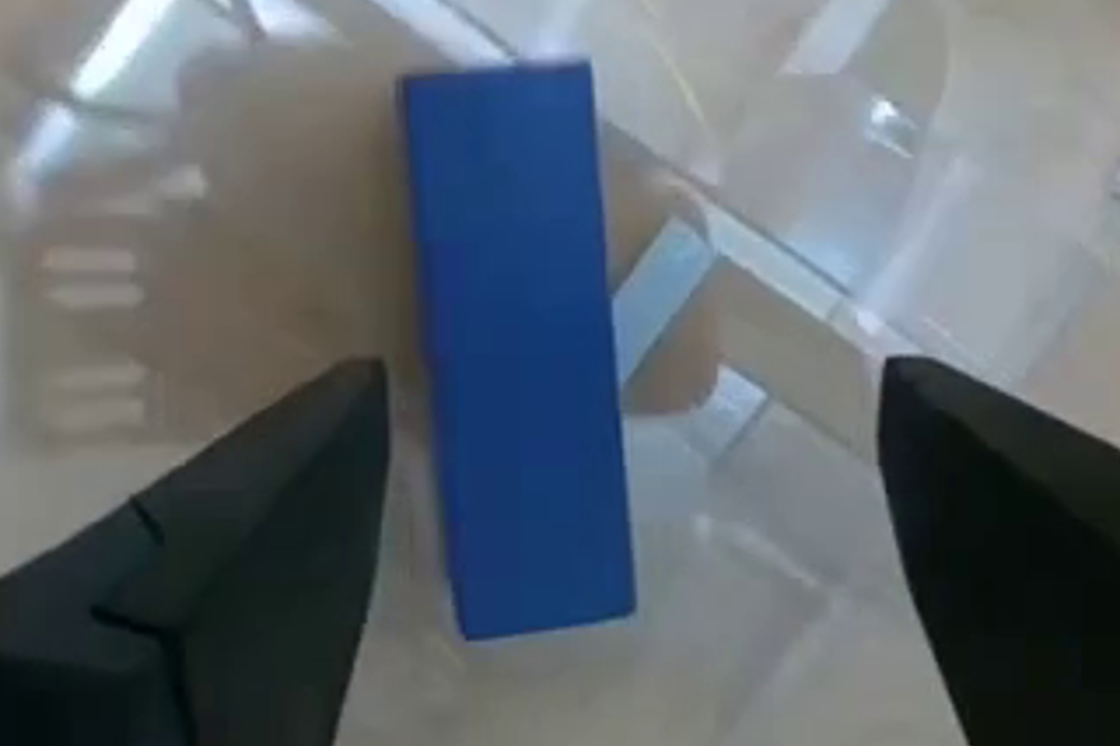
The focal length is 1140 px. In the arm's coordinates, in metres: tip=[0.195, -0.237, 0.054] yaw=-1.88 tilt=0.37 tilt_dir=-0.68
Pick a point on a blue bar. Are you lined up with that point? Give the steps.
Blue bar: at (519, 348)
Where the gripper would land: (575, 349)
Offset right in the picture ≈ -0.006 m
Offset up in the picture ≈ 0.000 m
Picture right, in the arm's axes = (cos(yaw), sin(yaw)) = (cos(-1.88), sin(-1.88)) = (-0.304, -0.953)
Picture up, in the arm's axes = (-sin(yaw), cos(yaw)) = (0.953, -0.304)
Move = offset right · picture right + offset up · picture up = -0.006 · (-0.304, -0.953) + 0.000 · (0.953, -0.304) = (0.002, 0.006) m
New position = tip + move = (0.195, -0.237) + (0.002, 0.006) = (0.197, -0.231) m
Length of the move = √(0.002² + 0.006²) = 0.006 m
Lined up (within 0.02 m)? 0.006 < 0.02, so yes
